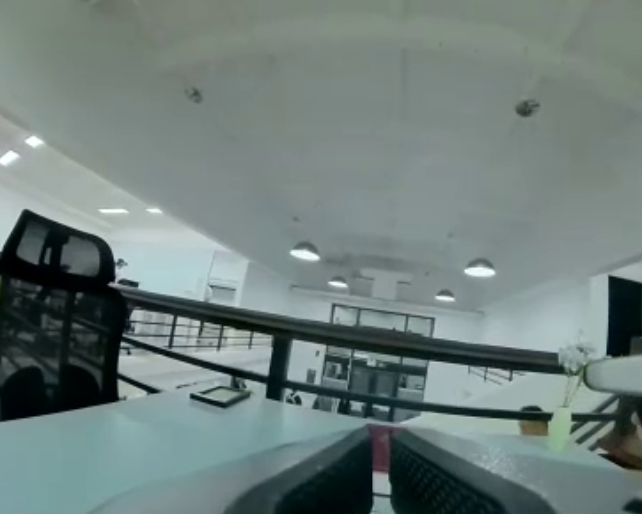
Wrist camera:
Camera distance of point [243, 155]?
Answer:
About 14 feet
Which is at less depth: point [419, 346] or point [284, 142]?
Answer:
Point [419, 346]
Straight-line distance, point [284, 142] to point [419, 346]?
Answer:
About 12 feet
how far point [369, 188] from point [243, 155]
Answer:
About 7 feet
